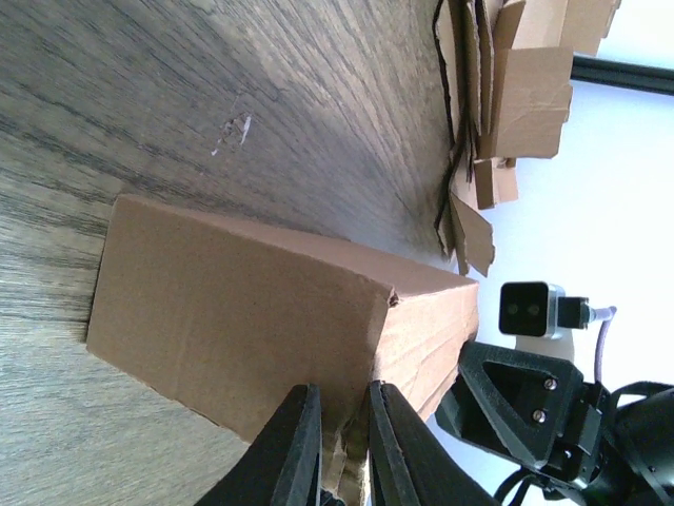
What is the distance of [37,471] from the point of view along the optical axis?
13.1 centimetres

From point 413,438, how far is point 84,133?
0.358ft

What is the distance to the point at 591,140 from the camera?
0.73 meters

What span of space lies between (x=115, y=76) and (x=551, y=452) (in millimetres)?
272

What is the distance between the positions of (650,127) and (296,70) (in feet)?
2.53

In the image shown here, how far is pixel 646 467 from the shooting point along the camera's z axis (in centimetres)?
24.6

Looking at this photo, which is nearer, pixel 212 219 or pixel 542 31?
pixel 212 219

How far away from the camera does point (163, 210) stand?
0.12m

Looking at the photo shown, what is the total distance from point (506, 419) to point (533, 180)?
0.62 meters

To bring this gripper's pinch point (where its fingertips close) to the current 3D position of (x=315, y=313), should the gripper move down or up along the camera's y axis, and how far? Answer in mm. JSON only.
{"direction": "up", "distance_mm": 21}

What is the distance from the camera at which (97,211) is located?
0.12m

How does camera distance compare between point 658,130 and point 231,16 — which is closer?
point 231,16

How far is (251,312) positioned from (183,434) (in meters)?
0.12

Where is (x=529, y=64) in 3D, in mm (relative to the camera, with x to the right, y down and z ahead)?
(153, -156, 333)

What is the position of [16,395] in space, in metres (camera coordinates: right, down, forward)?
(-0.093, 0.040, 0.117)

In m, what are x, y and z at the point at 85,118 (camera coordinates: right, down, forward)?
(-0.067, -0.036, 0.107)

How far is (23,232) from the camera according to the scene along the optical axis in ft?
0.34

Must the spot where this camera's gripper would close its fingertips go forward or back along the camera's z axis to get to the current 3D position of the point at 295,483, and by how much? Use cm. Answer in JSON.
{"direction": "back", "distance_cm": 3.6}

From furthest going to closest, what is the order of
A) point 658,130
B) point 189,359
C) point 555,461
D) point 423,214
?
1. point 658,130
2. point 423,214
3. point 555,461
4. point 189,359

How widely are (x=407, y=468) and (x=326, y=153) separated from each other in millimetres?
184

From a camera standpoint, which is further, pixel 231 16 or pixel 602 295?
pixel 602 295

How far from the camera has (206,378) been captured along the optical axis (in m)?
0.11

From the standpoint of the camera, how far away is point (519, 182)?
75.5cm

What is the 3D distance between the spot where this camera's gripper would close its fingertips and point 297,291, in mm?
29

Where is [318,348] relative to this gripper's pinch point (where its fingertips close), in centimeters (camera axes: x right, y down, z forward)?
(-0.6, -1.3, 0.3)

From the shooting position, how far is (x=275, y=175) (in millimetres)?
187

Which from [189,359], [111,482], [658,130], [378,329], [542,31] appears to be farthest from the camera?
[658,130]
